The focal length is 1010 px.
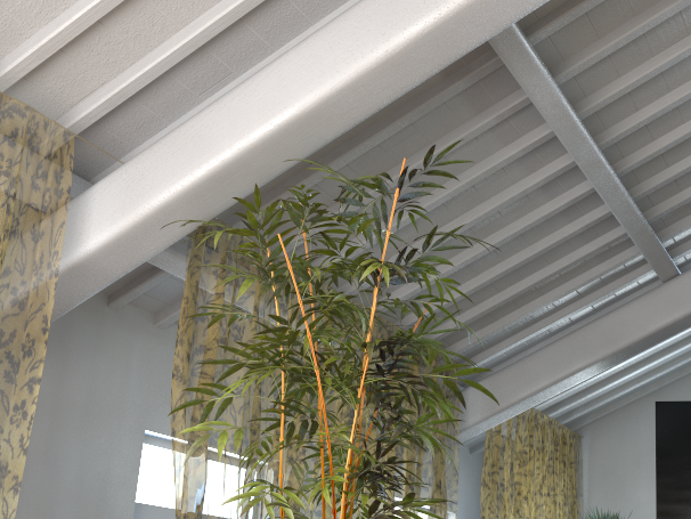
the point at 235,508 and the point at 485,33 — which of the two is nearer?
the point at 485,33

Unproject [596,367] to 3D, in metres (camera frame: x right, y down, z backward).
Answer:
(1.92, 0.83, -7.71)

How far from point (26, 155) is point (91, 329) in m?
3.79

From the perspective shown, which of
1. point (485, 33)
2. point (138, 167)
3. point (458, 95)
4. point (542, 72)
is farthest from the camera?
point (458, 95)

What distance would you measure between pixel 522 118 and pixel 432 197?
2.30 ft

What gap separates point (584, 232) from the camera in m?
7.03

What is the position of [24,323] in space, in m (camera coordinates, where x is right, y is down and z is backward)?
(-2.80, 0.56, -8.78)

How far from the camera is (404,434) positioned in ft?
12.7

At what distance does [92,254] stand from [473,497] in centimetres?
687

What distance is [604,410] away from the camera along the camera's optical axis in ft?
34.9

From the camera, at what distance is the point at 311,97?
399 cm

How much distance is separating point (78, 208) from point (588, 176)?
295 centimetres

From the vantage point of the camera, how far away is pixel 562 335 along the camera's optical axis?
843 centimetres

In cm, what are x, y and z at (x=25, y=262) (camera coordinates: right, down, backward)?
(-281, 3, -887)

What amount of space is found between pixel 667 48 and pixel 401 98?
155cm

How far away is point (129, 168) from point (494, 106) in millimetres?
2066

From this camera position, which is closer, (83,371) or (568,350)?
(83,371)

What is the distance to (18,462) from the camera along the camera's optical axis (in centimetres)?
809

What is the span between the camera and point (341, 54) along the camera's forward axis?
13.1ft

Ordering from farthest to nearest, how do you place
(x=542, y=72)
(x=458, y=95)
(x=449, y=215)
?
(x=449, y=215)
(x=458, y=95)
(x=542, y=72)

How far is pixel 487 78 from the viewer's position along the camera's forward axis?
5197 millimetres

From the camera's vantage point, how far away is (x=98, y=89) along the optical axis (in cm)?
436
